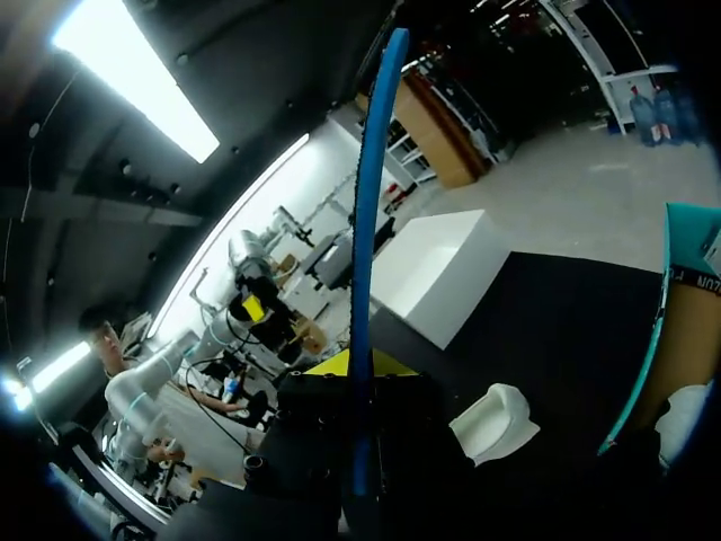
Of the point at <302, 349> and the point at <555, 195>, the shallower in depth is the point at <555, 195>.
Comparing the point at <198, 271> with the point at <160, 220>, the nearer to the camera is the point at <160, 220>.
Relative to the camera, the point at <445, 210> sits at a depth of 10.2 feet.
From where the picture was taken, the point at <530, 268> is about 1.4 feet away.
